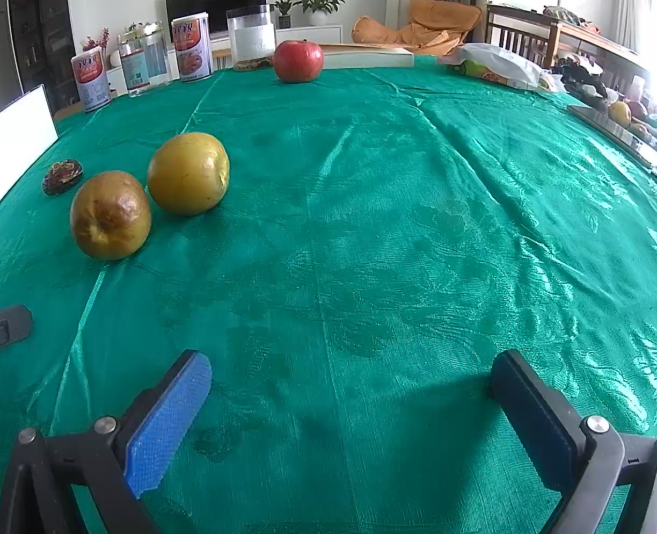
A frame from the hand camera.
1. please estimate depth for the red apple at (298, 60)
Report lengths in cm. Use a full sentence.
From where the picture was taken, the red apple at (298, 60) is about 35.3 centimetres away.
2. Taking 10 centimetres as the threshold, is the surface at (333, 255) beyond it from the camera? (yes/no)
Yes
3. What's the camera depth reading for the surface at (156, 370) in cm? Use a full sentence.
The photo places the surface at (156, 370) at a depth of 11.3 centimetres.
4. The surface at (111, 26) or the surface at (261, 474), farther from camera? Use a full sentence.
Of the surface at (111, 26) and the surface at (261, 474), the one farther from the camera is the surface at (111, 26).
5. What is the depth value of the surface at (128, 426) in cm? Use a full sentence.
The surface at (128, 426) has a depth from the camera of 6.4 centimetres.
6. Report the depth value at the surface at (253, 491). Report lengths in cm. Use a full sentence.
From the viewpoint of this photo, the surface at (253, 491) is 8.3 centimetres away.
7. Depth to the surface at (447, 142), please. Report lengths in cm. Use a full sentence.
Seen from the camera, the surface at (447, 142) lies at a depth of 23.7 centimetres.
